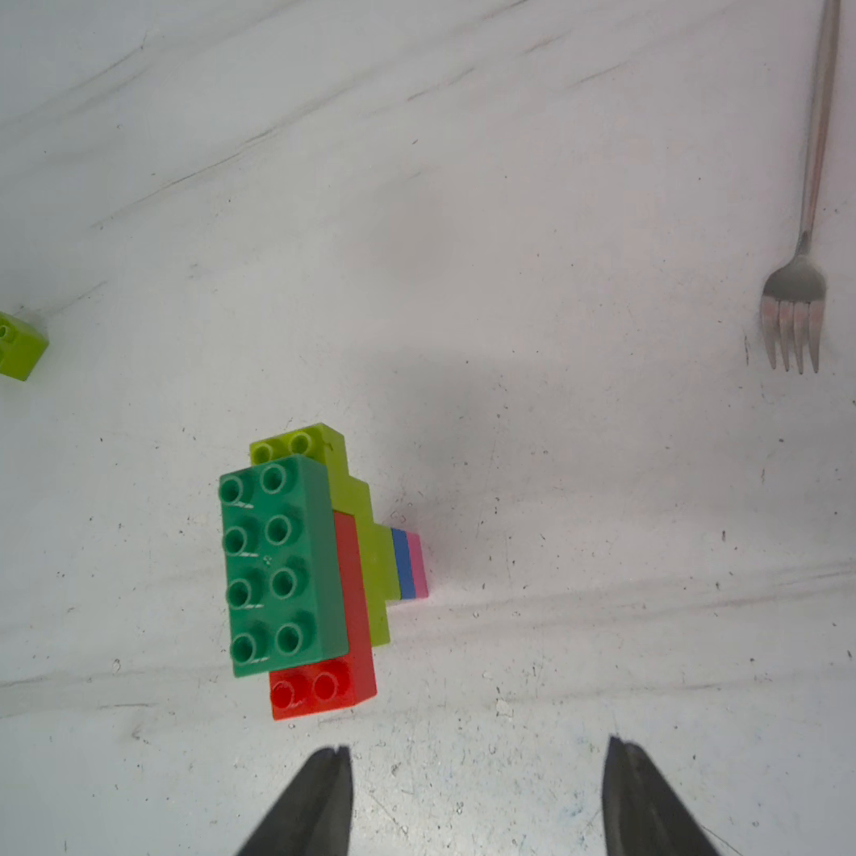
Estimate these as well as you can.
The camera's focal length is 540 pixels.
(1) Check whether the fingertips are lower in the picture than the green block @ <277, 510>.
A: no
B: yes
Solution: B
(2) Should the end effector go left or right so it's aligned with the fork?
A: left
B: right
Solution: B
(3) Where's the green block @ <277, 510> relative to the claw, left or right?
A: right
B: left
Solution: B
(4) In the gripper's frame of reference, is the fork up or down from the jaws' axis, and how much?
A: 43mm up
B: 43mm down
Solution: A
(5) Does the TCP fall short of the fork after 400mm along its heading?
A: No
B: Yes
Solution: A
